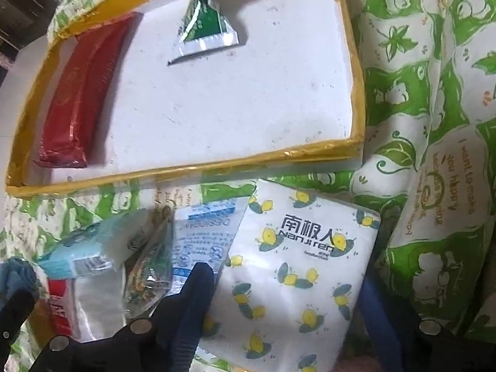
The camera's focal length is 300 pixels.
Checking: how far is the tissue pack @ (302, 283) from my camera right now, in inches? About 4.0 in.
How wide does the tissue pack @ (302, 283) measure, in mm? About 51 mm across.
